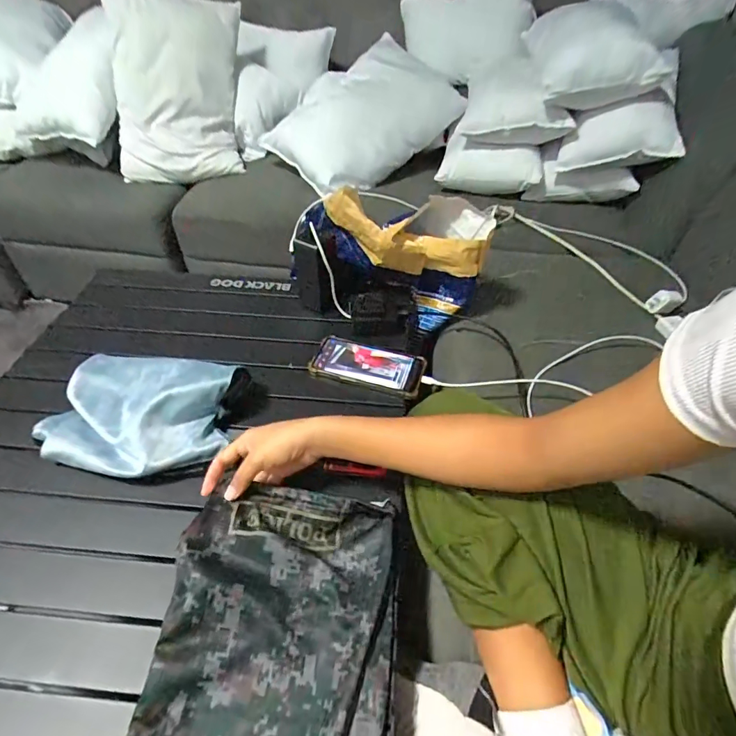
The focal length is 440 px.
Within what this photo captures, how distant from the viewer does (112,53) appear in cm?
106.0

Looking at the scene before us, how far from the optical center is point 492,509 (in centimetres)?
43.6

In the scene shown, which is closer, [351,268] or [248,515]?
[248,515]

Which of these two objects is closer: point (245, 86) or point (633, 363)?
point (633, 363)

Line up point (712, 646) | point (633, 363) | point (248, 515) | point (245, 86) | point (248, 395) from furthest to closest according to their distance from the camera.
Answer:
point (245, 86)
point (633, 363)
point (248, 395)
point (248, 515)
point (712, 646)

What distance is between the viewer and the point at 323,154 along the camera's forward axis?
4.241 ft

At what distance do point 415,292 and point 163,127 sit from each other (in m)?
0.92

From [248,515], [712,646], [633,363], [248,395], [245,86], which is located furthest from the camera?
[245,86]

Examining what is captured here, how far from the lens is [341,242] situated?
0.73 metres

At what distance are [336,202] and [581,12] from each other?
746 mm

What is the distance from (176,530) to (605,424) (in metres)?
0.45

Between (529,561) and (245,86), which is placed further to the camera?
(245,86)

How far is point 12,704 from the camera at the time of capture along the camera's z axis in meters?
0.38

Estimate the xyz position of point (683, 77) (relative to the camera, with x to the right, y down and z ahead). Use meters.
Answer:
(0.654, -0.602, 0.906)

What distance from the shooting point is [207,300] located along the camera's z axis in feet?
2.63

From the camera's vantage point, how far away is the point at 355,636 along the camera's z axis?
404 millimetres

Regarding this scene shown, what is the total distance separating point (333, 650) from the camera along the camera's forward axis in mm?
402

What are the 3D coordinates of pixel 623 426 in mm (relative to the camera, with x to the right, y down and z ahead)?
(188, 43, 321)

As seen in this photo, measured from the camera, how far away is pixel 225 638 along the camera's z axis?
1.320 feet

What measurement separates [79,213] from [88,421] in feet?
3.08

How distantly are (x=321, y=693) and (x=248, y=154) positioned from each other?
1.35 metres

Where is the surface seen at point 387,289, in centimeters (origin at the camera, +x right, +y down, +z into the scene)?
(3.4, -13.8, 77.1)

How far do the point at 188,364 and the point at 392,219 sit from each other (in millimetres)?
454
